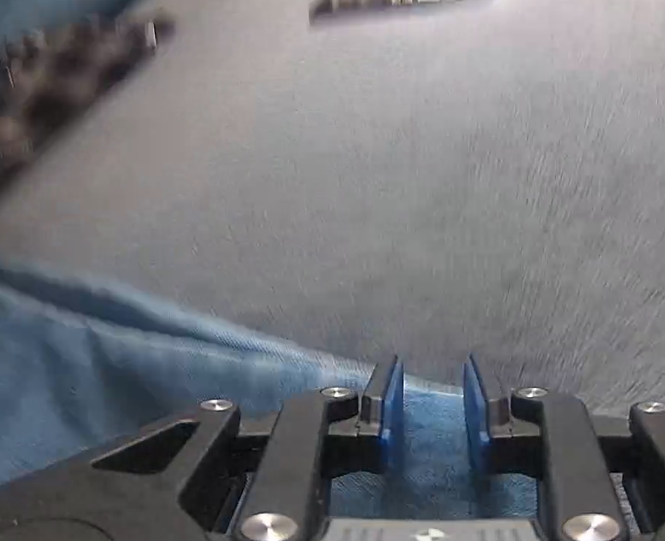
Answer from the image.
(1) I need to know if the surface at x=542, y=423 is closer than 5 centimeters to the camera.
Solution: No.
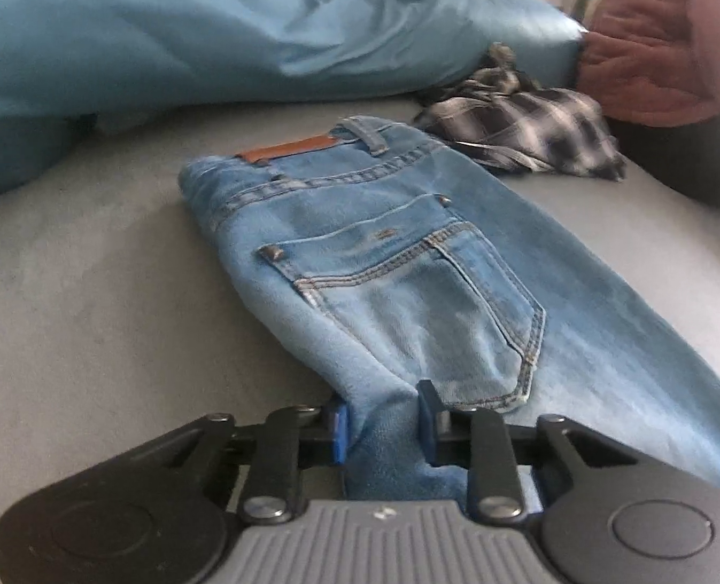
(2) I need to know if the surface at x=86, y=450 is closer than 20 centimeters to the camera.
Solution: Yes.
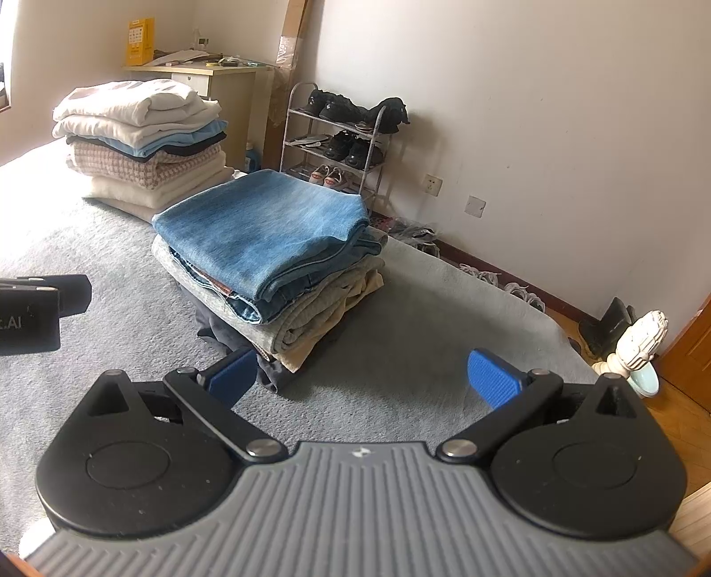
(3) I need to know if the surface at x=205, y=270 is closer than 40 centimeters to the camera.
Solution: Yes.
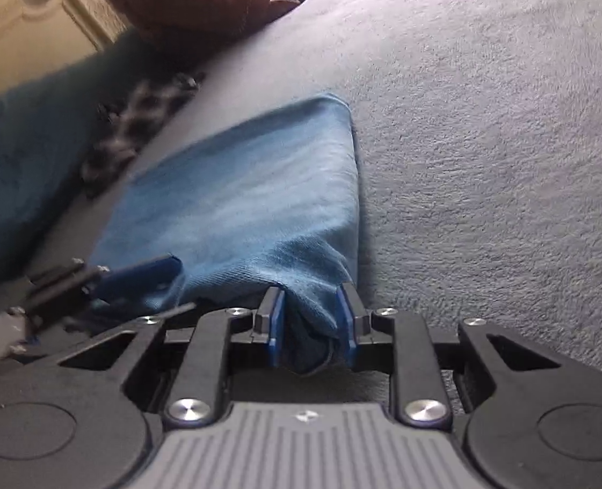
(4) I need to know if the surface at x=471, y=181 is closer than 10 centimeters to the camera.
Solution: No.
